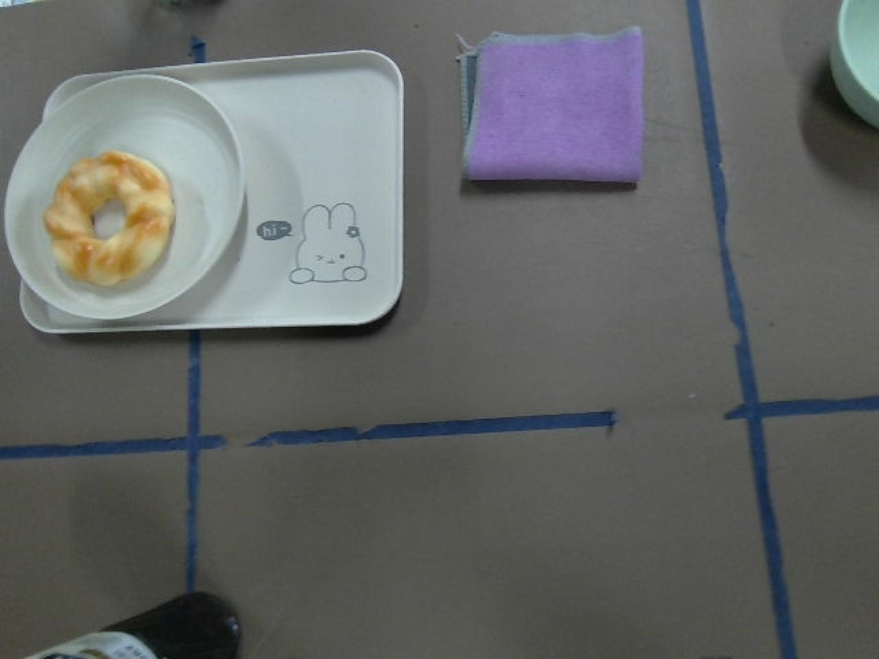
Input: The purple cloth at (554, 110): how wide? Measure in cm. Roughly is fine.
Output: 13 cm.
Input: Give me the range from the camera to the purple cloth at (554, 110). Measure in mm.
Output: 468 mm.
